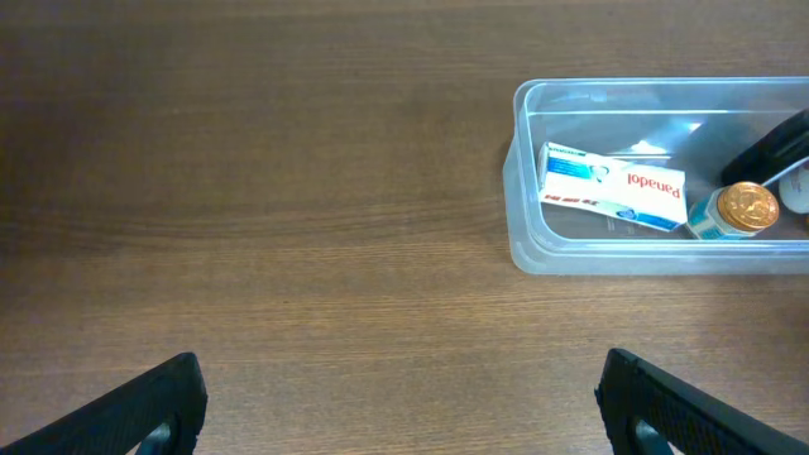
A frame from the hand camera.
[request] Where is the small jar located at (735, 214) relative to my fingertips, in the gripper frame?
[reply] 25.4 cm to the right, 5.5 cm down and 21.5 cm forward
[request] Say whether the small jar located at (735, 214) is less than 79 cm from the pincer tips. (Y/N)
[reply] Y
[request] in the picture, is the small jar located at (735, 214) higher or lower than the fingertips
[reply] higher
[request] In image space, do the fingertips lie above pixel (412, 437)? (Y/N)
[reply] Y
